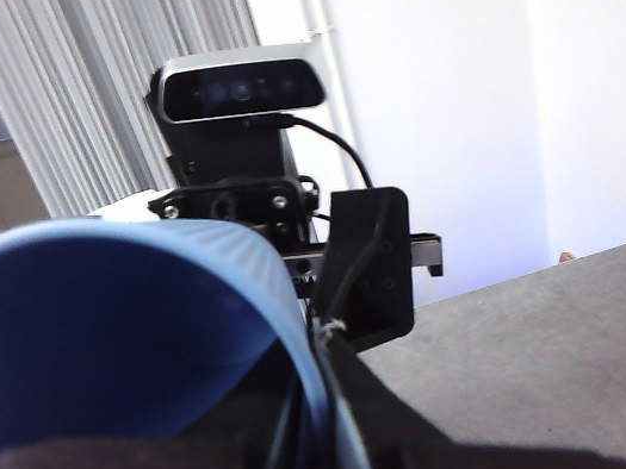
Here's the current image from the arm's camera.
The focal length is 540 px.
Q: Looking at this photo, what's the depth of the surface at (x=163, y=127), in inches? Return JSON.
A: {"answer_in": 9.2}
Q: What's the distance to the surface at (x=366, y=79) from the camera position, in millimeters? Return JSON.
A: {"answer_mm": 1383}
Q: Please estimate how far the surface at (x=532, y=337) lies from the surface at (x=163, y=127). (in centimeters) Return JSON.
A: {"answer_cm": 74.2}
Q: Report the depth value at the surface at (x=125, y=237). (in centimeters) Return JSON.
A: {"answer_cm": 8.9}
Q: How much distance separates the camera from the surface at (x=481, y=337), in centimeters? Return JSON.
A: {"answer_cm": 85.5}
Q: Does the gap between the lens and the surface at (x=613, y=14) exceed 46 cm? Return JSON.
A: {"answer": true}
